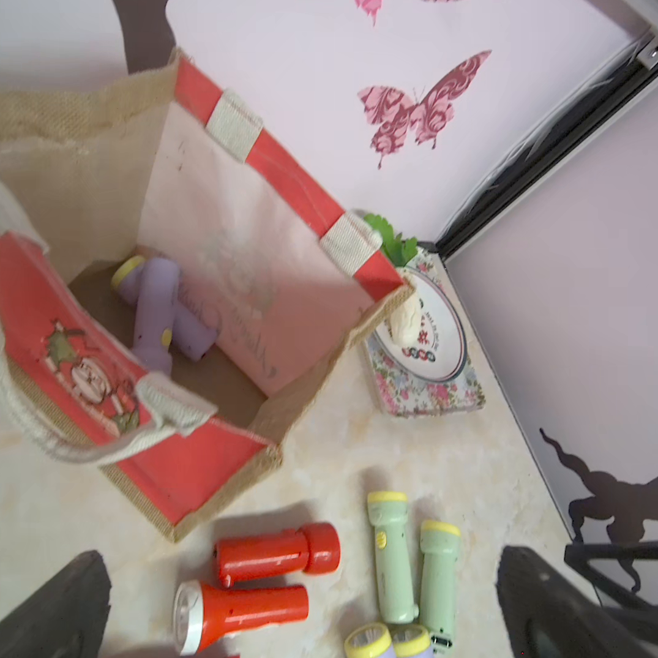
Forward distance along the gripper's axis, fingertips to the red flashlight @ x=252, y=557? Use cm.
about 19 cm
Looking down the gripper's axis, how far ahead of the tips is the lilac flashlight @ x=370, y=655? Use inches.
about 6 in
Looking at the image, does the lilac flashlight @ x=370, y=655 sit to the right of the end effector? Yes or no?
yes
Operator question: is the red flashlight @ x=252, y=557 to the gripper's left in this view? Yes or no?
yes
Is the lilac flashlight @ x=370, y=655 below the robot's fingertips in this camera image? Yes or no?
yes
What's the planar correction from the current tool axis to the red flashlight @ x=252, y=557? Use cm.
left: 4 cm, down: 24 cm
